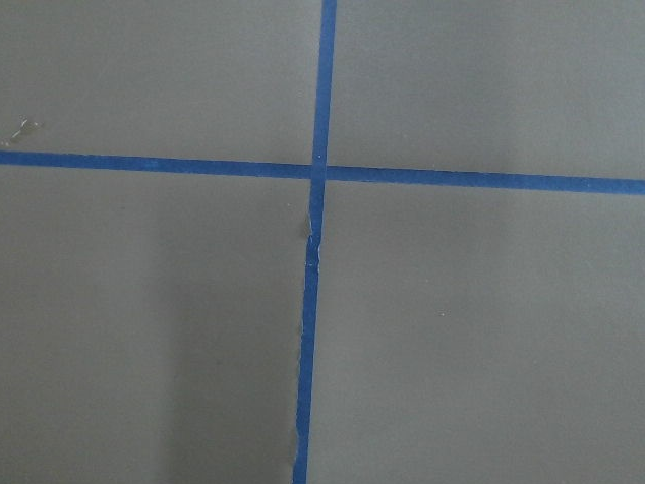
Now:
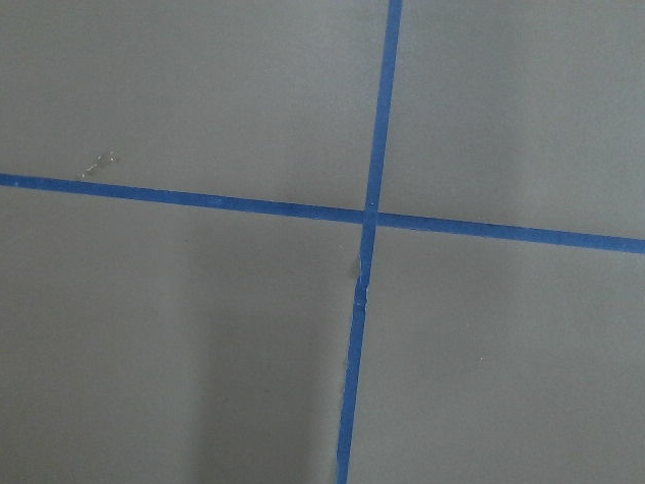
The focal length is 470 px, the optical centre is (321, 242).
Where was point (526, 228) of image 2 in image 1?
[485, 173]
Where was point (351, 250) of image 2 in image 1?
[300, 208]
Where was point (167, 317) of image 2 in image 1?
[108, 292]
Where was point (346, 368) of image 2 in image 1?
[301, 334]
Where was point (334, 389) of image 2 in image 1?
[289, 357]
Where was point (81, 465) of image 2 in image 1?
[30, 451]
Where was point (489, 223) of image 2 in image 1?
[446, 170]
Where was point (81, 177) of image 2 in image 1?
[5, 146]
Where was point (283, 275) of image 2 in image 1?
[228, 239]
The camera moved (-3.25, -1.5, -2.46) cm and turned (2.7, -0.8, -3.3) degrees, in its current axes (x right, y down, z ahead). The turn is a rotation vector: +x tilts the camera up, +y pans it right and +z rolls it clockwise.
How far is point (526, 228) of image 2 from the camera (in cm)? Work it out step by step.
In image 1: (485, 173)
Lens distortion: small
Corrected for the turn = (485, 173) rotated by (-2.7, 0.8, 3.3) degrees = (495, 205)
Parallax in x = 495 - 526 = -31 px
Pixels from centre = 495 - 321 = 174 px
Depth = (focal length * move right - pixels from centre * move ahead) / parallax = (470 * (-3.25) - 174 * (-2.46)) / (-31) = (-1527.5 - (-428.04)) / (-31) = -1099.46 / (-31) = 35.5 cm
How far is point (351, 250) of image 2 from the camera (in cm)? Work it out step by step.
In image 1: (300, 208)
Lens distortion: small
Corrected for the turn = (300, 208) rotated by (-2.7, 0.8, 3.3) degrees = (308, 229)
Parallax in x = 308 - 351 = -43 px
Pixels from centre = 308 - 321 = -13 px
Depth = (focal length * move right - pixels from centre * move ahead) / parallax = (470 * (-3.25) - (-13) * (-2.46)) / (-43) = (-1527.5 - 31.98) / (-43) = -1559.48 / (-43) = 36.3 cm
